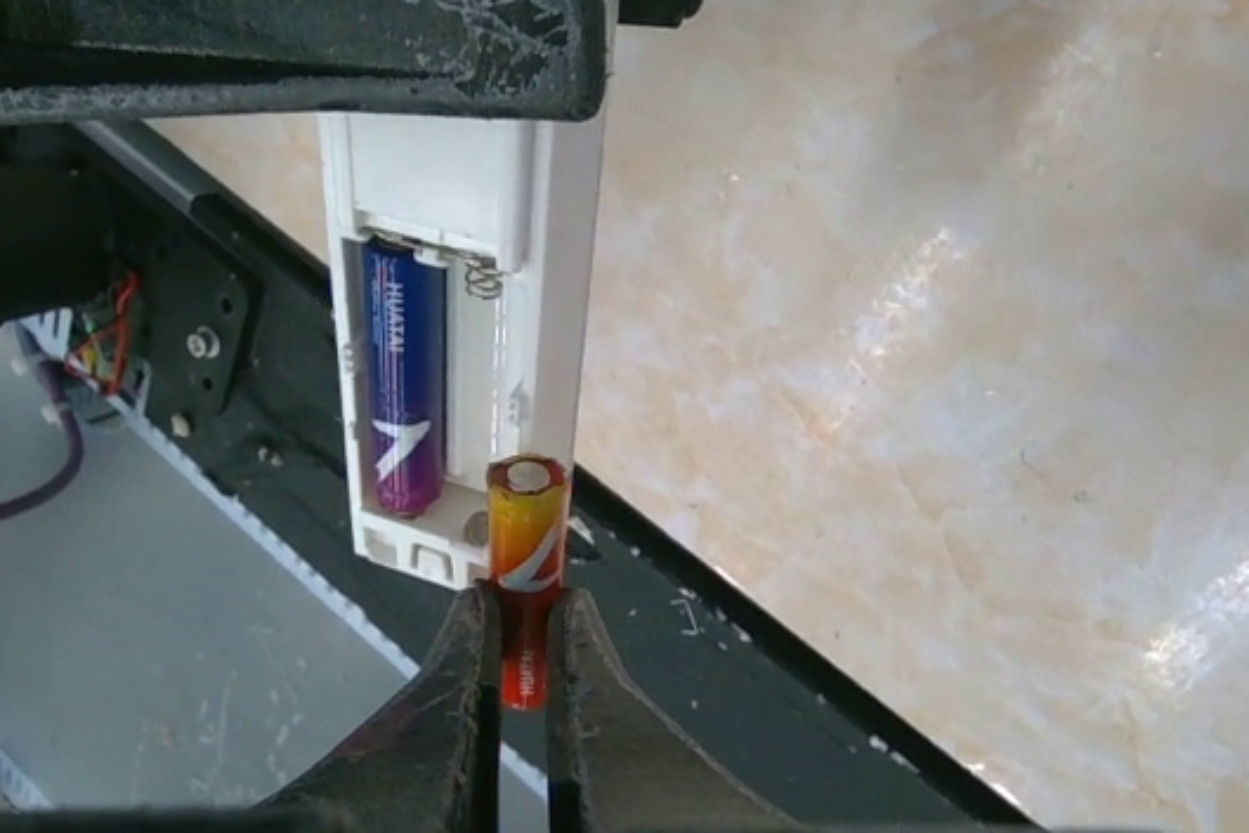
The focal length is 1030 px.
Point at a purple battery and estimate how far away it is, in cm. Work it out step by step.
Pixel: (402, 284)
Opposite edges: (367, 379), (445, 379)
Size in pixels = 445 - 367 = 78 px
True size ≈ 1.0 cm
Depth = focal length · true size / size in pixels = 1030 · 1.0 / 78 = 13.2 cm
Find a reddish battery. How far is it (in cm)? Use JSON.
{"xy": [527, 480], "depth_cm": 13.1}
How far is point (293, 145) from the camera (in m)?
0.375
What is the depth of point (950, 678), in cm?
30.9
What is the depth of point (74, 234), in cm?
41.0
